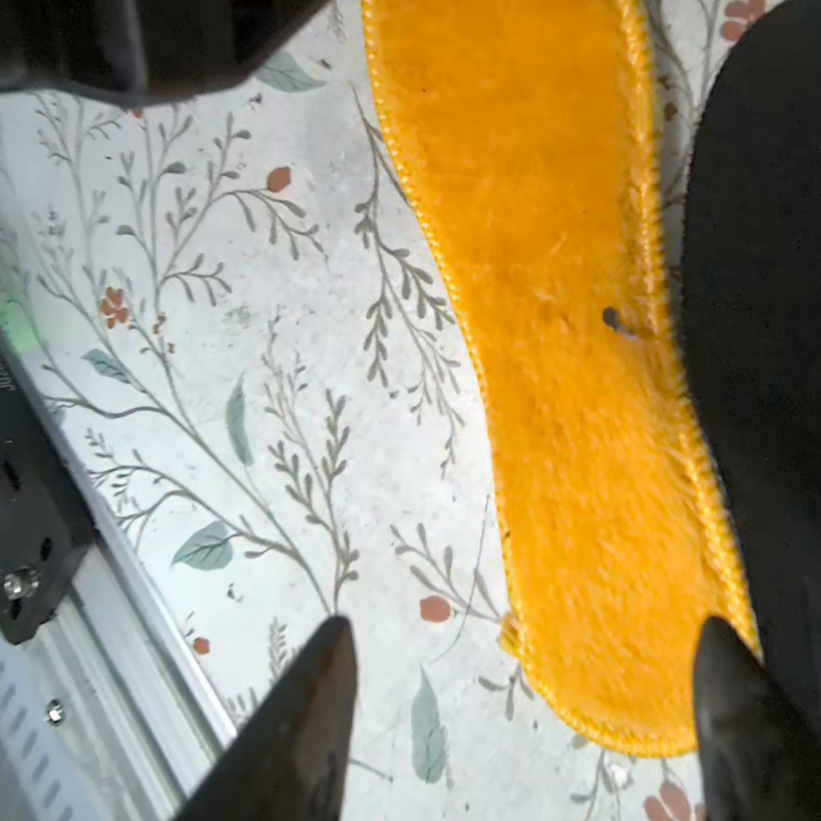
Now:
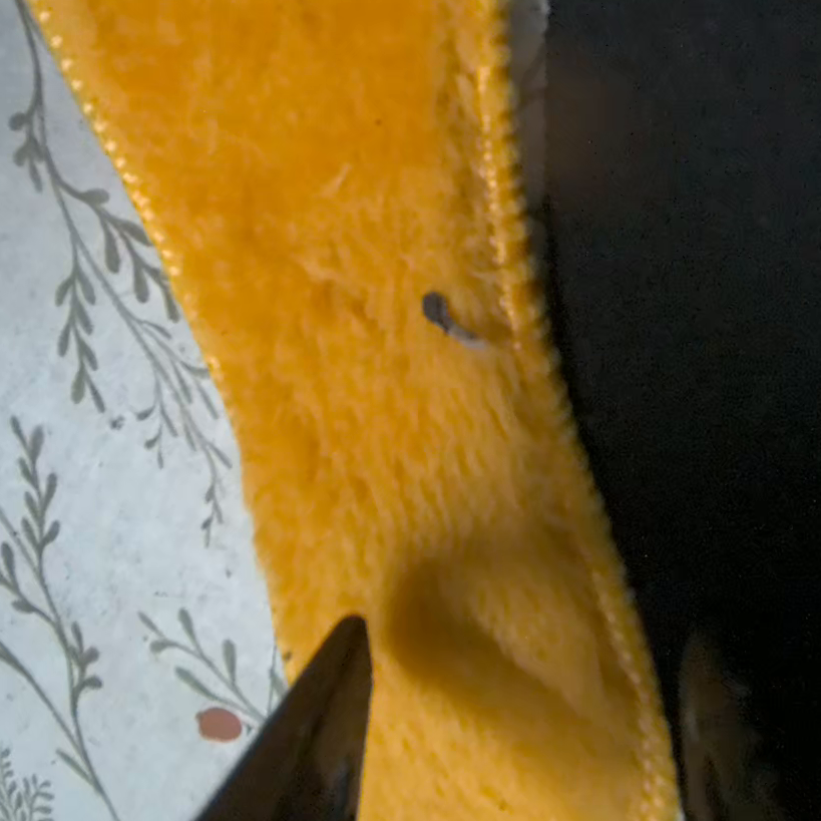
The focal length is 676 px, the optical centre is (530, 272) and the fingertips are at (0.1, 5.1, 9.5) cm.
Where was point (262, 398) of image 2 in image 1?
[504, 369]
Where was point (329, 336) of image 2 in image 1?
[547, 333]
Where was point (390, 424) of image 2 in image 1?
[578, 388]
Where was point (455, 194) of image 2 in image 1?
[625, 252]
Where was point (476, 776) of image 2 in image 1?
[620, 632]
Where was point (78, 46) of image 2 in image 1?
[414, 169]
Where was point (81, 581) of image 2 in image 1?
[354, 502]
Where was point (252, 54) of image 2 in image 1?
[514, 175]
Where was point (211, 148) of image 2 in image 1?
[486, 226]
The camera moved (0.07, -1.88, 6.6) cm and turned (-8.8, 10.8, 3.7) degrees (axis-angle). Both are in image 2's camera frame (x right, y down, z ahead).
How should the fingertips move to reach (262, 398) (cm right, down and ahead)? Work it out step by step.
In image 1: (504, 369)
Lens distortion: small
With the camera's turn undone = (504, 369) rotated by (8.8, -10.8, -3.7) degrees = (378, 271)
Parallax in y = 271 − 398 = -127 px
Pixels from centre = 271 − 272 = -1 px
Depth = (focal length × move down − pixels from centre × move ahead) / parallax = (676 × (-1.88) − (-1) × 6.6) / (-127) = (-1270.88 − (-6.6)) / (-127) = -1264.28 / (-127) = 10.0 cm
Right of the camera ≈ -3.9 cm
Down from the camera ≈ 1.7 cm
Offset = (right, down, depth) − fingertips = (-3.9, 1.7, 10.0) − (0.1, 5.1, 9.5) = (-4.0, -3.4, 0.5) cm
Would the fingertips close on that exact spot? no
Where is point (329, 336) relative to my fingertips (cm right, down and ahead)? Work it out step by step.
In image 1: (547, 333)
Lens distortion: small
With the camera's turn undone = (547, 333) rotated by (8.8, -10.8, -3.7) degrees = (419, 232)
Parallax in y = 232 − 336 = -104 px
Pixels from centre = 232 − 272 = -40 px
Depth = (focal length × move down − pixels from centre × move ahead) / parallax = (676 × (-1.88) − (-40) × 6.6) / (-104) = (-1270.88 − (-264)) / (-104) = -1006.88 / (-104) = 9.7 cm
Right of the camera = (x − centre x) × depth / focal length = (329 − 530) × 9.7 / 676 = -2.9 cm
Down from the camera = (y − centre y) × depth / focal length = (336 − 272) × 9.7 / 676 = 0.9 cm
Offset = (right, down, depth) − fingertips = (-2.9, 0.9, 9.7) − (0.1, 5.1, 9.5) = (-3.0, -4.2, 0.2) cm
Would the fingertips close on that exact spot? no
